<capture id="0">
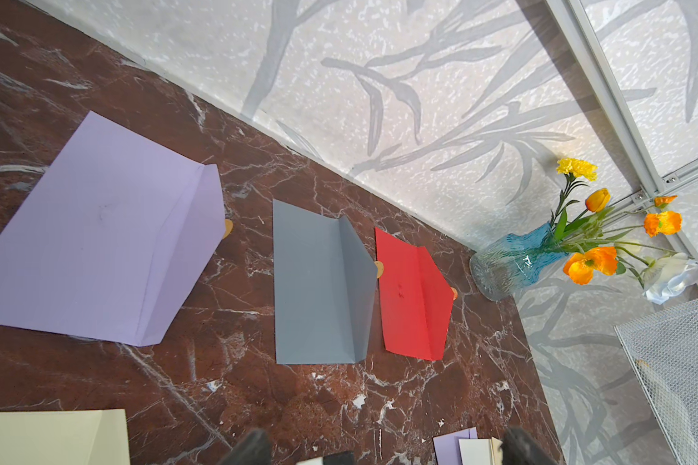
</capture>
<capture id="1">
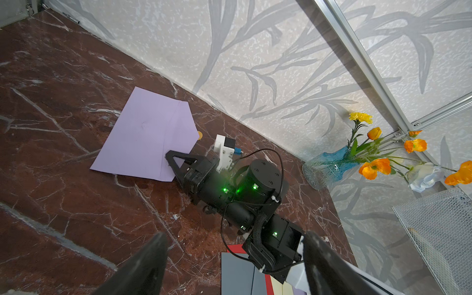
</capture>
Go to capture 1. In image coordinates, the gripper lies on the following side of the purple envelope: right.
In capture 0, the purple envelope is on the left.
